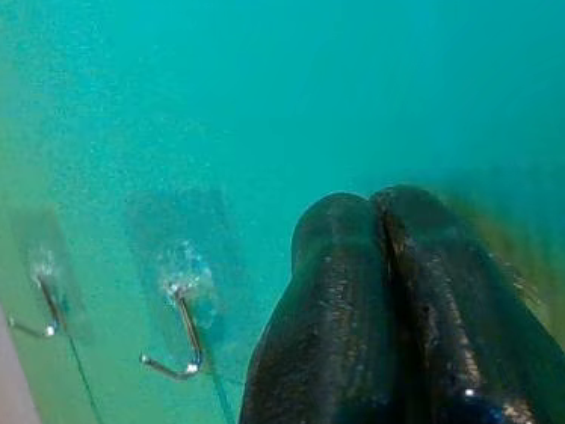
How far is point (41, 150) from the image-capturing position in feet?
0.679

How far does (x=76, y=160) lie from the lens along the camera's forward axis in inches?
7.47

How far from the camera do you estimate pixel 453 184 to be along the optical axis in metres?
0.097

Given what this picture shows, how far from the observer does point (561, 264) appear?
90 millimetres

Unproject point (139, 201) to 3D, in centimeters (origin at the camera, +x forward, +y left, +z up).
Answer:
(16.8, 3.8, 0.3)

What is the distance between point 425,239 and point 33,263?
0.664ft

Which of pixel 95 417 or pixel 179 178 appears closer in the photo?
pixel 179 178

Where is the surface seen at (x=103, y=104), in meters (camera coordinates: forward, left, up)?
(0.166, 0.047, 0.029)

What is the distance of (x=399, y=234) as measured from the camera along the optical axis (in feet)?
0.275

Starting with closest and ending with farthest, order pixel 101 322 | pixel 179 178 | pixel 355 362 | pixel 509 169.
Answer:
pixel 355 362
pixel 509 169
pixel 179 178
pixel 101 322

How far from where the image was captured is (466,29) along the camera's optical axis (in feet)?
0.285

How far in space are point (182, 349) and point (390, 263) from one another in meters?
0.106

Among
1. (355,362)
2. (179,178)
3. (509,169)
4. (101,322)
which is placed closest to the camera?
(355,362)

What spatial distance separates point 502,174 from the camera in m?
0.091

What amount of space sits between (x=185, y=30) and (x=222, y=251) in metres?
0.051

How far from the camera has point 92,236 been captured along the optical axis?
0.646 feet

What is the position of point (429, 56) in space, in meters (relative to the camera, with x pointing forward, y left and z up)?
(0.092, -0.023, 0.024)

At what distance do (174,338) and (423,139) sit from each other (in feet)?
0.349

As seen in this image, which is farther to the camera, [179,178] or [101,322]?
[101,322]

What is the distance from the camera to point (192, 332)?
167mm

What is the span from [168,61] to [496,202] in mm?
81

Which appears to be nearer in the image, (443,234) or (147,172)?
(443,234)

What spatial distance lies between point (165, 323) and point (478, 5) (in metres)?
0.127
